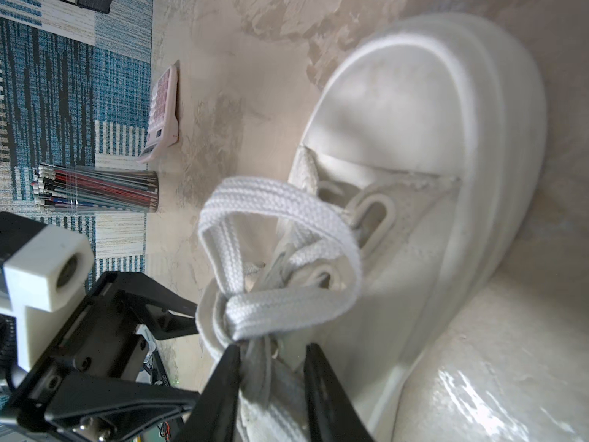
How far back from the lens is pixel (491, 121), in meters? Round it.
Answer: 0.08 m
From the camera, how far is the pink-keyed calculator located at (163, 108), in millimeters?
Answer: 382 mm
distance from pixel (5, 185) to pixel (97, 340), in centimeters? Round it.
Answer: 57 cm
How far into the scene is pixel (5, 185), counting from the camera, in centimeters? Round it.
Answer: 47 cm
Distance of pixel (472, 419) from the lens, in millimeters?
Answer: 121 mm
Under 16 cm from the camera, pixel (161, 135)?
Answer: no
